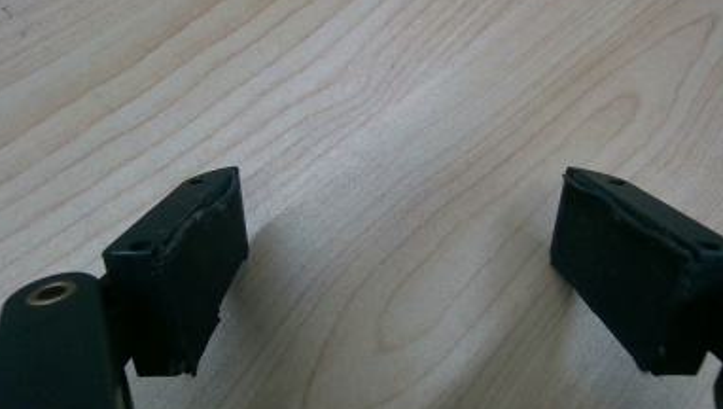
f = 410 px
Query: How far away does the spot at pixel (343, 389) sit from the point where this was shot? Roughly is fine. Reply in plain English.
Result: Roughly 0.09 m from the viewpoint.
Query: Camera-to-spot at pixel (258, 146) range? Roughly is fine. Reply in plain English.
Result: Maybe 0.12 m.
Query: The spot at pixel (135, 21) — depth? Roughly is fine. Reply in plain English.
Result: Close to 0.14 m.
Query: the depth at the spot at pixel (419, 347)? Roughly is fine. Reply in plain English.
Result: Roughly 0.09 m from the viewpoint.
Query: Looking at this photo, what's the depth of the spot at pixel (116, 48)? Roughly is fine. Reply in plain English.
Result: Approximately 0.13 m.
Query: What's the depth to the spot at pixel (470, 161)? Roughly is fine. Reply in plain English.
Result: Approximately 0.11 m.
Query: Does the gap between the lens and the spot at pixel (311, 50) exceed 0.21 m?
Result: no
